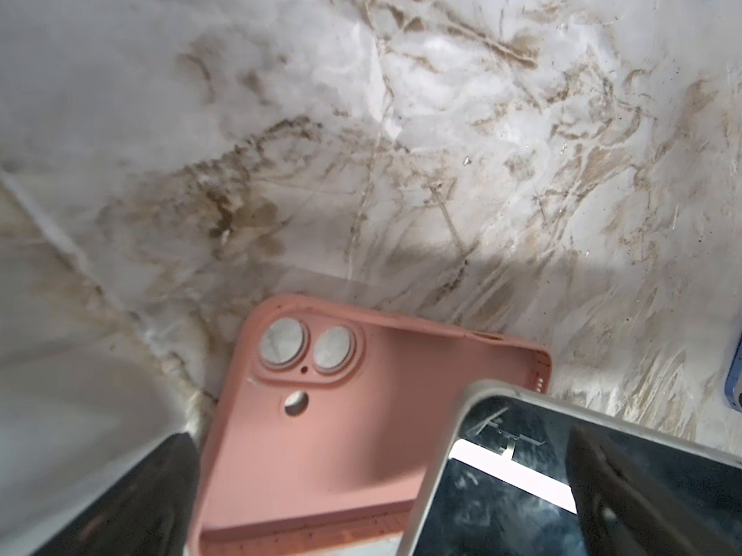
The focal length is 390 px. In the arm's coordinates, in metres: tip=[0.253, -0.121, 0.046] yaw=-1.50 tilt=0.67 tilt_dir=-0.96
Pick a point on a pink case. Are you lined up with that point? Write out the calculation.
Pink case: pixel (311, 482)
Where the gripper would land if it went straight down: (310, 388)
Gap right in the image ≈ 0.000 m
Gap up in the image ≈ -0.031 m
Image right, in the arm's axes = (cos(yaw), sin(yaw)) = (cos(-1.50), sin(-1.50)) = (0.071, -0.997)
Image up, in the arm's axes = (-sin(yaw), cos(yaw)) = (0.997, 0.071)
Move = gap right × image right + gap up × image up = 0.000 × (0.071, -0.997) + (-0.031) × (0.997, 0.071) = (-0.031, -0.002) m
New position = tip + move = (0.253, -0.121) + (-0.031, -0.002) = (0.222, -0.123) m
Distance to move = √((-0.031)² + (-0.002)²) = 0.031 m
Lined up (within 0.02 m)? 0.031 ≥ 0.02, so no
